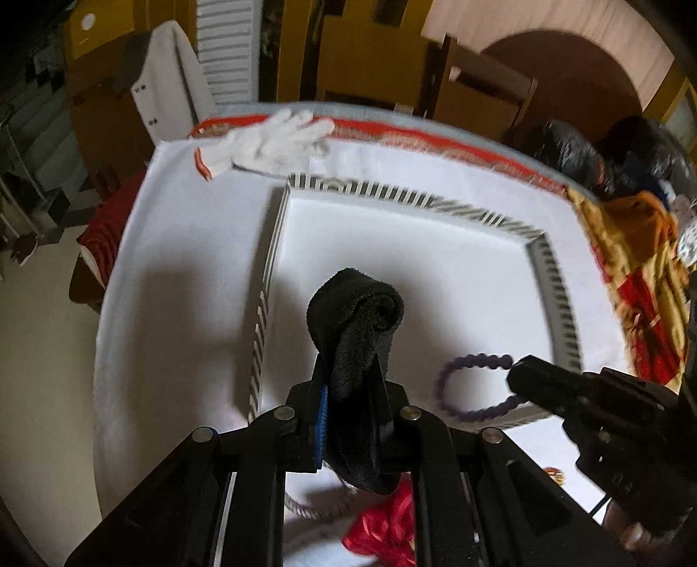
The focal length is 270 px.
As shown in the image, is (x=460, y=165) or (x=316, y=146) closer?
(x=316, y=146)

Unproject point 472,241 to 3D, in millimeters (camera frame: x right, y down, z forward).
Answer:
(146, -60, 290)

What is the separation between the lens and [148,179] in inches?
9.97

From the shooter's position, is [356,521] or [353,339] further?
[356,521]

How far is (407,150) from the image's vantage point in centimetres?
35.3

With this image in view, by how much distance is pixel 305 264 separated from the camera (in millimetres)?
236

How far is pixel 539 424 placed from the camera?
0.692ft

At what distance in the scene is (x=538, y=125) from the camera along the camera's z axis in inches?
23.32

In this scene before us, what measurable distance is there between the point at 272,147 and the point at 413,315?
26.1 centimetres

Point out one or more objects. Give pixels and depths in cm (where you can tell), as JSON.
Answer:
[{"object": "striped tray", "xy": [562, 305], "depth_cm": 25.1}, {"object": "black cloth", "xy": [355, 323], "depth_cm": 9.5}, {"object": "purple bead bracelet", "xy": [475, 388]}]

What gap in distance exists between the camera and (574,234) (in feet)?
1.25

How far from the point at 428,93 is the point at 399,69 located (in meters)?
0.12

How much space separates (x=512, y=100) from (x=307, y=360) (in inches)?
41.14

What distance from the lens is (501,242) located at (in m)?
0.30

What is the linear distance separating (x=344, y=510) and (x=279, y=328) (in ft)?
0.51

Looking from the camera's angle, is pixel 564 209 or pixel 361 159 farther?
pixel 564 209

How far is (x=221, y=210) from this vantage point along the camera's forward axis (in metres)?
0.25

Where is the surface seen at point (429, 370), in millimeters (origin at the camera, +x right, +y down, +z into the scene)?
(69, 67, 215)
